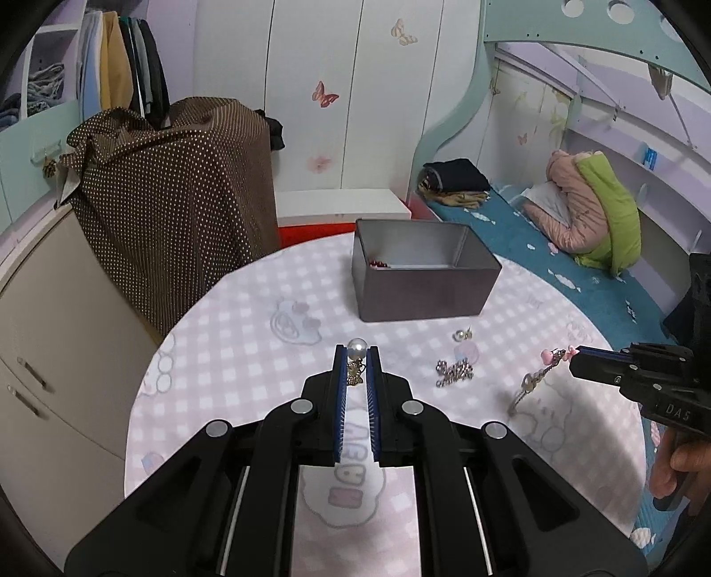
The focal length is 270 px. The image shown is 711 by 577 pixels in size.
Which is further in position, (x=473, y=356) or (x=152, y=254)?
(x=152, y=254)

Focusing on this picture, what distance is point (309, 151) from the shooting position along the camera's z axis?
1205mm

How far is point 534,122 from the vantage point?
1.23 meters

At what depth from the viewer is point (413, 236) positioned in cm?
32.1

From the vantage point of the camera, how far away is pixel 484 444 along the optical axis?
6.2 centimetres

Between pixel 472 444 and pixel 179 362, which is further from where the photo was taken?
pixel 179 362

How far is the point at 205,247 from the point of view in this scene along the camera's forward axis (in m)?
0.55

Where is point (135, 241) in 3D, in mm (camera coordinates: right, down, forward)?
(-590, -118, 545)

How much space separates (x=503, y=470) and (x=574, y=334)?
1.110ft

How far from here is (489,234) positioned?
105.7 cm

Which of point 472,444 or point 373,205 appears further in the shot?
point 373,205

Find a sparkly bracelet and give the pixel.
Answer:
(453, 373)

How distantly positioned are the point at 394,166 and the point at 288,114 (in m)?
0.61

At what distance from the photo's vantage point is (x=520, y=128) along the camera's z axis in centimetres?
125.0

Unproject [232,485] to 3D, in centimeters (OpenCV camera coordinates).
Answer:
(-3.4, 5.5, 5.5)

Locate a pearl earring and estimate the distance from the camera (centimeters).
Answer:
(357, 349), 13.0 centimeters

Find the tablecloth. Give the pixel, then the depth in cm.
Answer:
(249, 355), 23.1 cm

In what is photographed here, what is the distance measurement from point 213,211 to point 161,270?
10.45 inches

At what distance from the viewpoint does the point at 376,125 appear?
1.18 metres

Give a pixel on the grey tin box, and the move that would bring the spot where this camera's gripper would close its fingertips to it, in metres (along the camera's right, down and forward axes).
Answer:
[422, 275], offset (0.060, -0.044, 0.111)

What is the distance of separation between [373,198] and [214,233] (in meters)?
0.89
